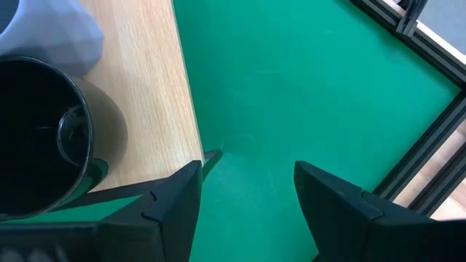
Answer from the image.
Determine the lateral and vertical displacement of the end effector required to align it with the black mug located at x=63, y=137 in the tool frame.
left by 18.0 centimeters, then down by 3.2 centimeters
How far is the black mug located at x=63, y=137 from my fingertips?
around 21.9 centimeters
